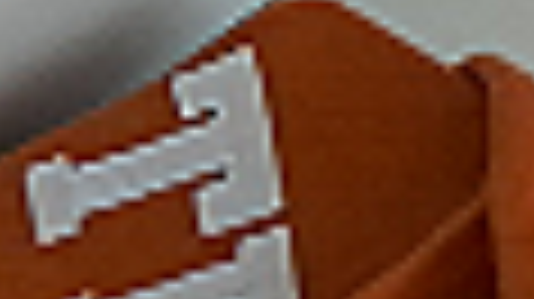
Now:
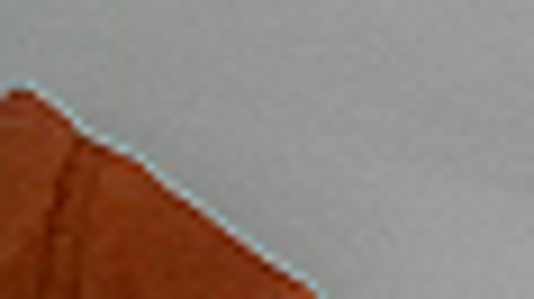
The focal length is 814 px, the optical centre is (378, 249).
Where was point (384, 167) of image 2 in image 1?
out of view
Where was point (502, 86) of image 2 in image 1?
out of view
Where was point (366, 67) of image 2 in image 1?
out of view
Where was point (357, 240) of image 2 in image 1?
out of view
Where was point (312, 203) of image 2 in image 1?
out of view
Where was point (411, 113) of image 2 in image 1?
out of view
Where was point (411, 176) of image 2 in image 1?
out of view
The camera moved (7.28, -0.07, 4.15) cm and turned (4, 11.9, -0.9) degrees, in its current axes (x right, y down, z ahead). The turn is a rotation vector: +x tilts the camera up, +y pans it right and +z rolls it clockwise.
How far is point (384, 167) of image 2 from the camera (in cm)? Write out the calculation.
Match in image 1: out of view, so can't triangulate
Estimated depth ≈ 25.0 cm
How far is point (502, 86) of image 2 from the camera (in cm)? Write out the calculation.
Match in image 1: out of view, so can't triangulate
Estimated depth ≈ 25.4 cm
